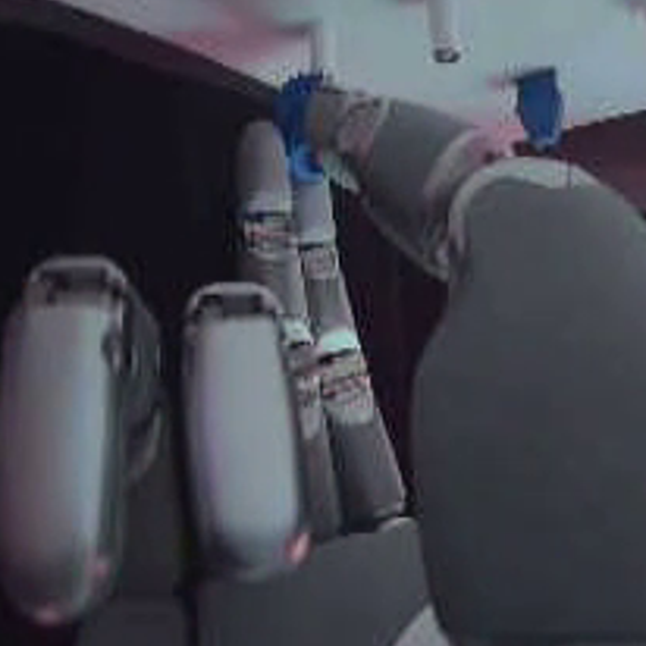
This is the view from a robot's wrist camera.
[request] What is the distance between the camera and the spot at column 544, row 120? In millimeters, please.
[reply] It's 150 millimeters away.
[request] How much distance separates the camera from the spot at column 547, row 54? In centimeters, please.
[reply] Its depth is about 13.4 centimeters.
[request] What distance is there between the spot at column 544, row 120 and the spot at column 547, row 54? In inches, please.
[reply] 0.9 inches or so.
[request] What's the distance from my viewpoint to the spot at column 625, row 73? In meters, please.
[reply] The spot at column 625, row 73 sits about 0.140 meters away.
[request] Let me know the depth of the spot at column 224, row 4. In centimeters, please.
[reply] Close to 10.9 centimeters.
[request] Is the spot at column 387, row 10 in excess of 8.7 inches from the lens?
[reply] No
